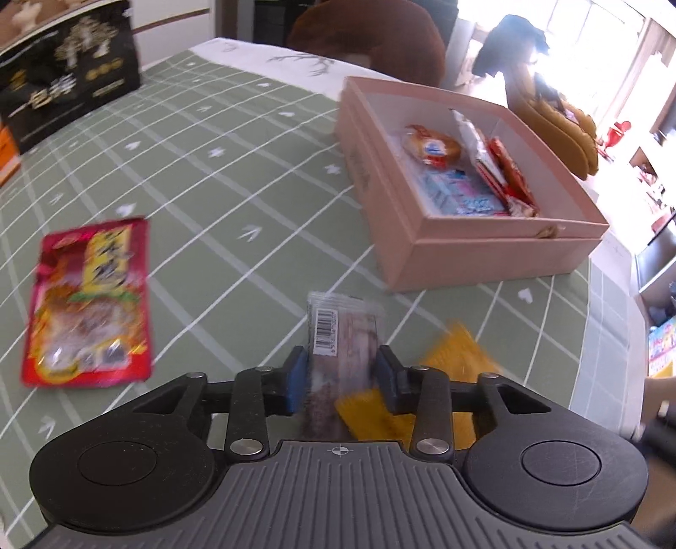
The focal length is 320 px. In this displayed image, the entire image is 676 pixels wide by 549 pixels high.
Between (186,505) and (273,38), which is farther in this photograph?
(273,38)

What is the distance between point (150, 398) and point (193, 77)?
0.482 m

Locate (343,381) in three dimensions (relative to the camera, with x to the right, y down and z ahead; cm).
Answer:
(0.3, 4.9, 14.8)

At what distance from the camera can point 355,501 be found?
46 millimetres

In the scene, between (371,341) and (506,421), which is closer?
(506,421)

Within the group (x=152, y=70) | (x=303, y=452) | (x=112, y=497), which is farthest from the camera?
(x=152, y=70)

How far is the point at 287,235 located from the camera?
22.2 centimetres

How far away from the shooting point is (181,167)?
25.0 cm

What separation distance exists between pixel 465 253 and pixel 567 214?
6.44 inches

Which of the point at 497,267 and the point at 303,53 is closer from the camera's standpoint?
the point at 497,267

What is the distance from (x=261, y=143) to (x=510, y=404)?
0.293m

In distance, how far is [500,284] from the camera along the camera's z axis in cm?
22.5

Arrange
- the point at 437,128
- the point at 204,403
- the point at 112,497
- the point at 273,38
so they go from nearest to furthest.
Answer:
1. the point at 112,497
2. the point at 204,403
3. the point at 437,128
4. the point at 273,38

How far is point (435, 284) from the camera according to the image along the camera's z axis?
0.677 feet

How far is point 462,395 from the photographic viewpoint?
9.0cm

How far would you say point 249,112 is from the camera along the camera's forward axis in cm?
31.7

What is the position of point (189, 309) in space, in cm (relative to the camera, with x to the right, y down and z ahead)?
(-9.2, 1.8, 18.0)

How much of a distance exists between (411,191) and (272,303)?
0.105 meters

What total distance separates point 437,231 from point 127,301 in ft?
0.622

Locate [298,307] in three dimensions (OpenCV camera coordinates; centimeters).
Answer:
(-2.4, 1.7, 19.2)

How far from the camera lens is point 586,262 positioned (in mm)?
267

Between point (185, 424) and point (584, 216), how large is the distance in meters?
0.321

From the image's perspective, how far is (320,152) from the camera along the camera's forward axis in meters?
0.284
